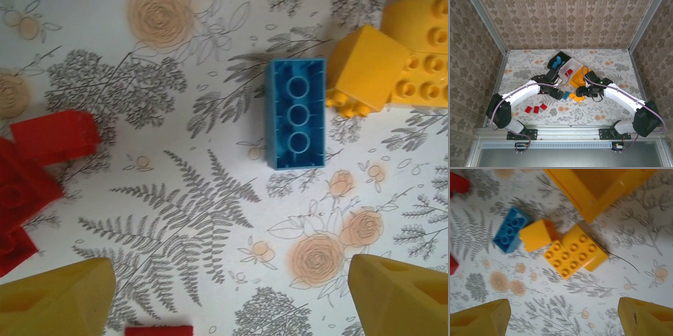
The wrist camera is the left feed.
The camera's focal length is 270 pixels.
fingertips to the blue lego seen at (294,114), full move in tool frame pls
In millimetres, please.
Measured from the fingertips in the gripper frame, the blue lego seen at (294,114) lies 40 mm to the right, 29 mm up and 95 mm forward.
